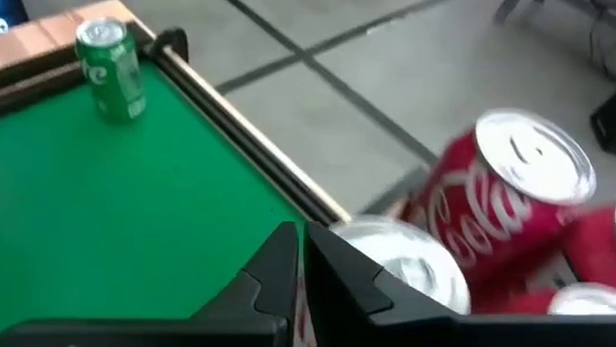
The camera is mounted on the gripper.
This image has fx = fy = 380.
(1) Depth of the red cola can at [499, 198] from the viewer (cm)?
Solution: 16.9
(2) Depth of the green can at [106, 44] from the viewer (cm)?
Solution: 41.6
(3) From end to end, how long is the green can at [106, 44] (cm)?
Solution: 12.4
